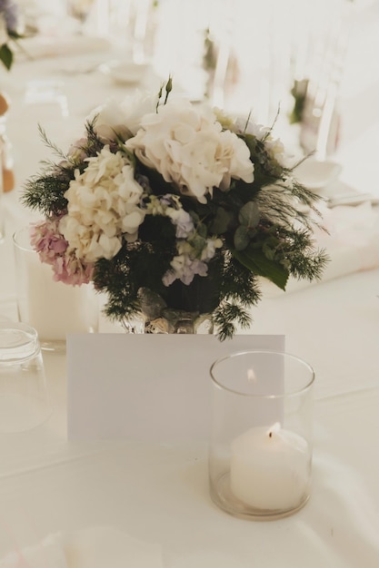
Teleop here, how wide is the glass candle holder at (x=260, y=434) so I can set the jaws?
Best guess: 8.3 cm.

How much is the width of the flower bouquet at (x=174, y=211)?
26.4 cm

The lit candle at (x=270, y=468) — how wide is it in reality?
6.8 cm or so.

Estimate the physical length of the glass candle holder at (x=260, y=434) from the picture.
14.1 cm, roughly.

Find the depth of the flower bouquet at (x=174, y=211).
It's roughly 103.4 cm from the lens.

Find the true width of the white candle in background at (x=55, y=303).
7.1 cm

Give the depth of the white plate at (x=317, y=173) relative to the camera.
Around 178.2 cm.

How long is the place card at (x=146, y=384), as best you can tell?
20.2 cm or so.

